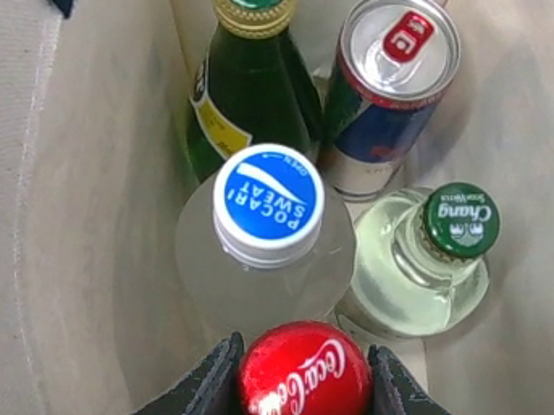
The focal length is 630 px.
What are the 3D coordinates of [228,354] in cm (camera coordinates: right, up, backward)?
(-1.0, -3.1, -13.2)

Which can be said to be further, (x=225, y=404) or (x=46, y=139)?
(x=46, y=139)

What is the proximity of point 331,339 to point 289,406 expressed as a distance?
0.018 m

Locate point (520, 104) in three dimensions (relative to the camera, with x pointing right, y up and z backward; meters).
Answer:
(0.098, 0.041, -0.252)

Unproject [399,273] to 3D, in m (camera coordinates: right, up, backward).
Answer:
(0.048, -0.026, -0.242)

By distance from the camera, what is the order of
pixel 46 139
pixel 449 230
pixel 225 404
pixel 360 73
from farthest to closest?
pixel 360 73, pixel 449 230, pixel 46 139, pixel 225 404

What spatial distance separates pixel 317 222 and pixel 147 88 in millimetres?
89

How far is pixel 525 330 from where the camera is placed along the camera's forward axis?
0.806ft

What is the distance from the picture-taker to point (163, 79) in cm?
25.3

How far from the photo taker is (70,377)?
0.150 m

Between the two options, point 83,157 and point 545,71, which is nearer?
point 83,157

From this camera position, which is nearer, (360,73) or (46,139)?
(46,139)

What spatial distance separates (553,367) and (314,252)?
0.105 meters

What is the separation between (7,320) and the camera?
12.4 cm

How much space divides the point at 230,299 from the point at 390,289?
2.95 inches

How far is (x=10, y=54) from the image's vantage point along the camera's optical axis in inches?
5.00

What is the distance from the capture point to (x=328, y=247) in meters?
0.208

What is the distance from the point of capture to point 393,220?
0.816ft

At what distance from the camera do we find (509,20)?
24.9cm

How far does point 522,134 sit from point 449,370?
13.7cm

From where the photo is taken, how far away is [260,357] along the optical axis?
0.391 ft

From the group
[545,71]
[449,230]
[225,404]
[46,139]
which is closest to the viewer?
[225,404]

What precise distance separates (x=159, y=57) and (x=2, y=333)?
0.143m
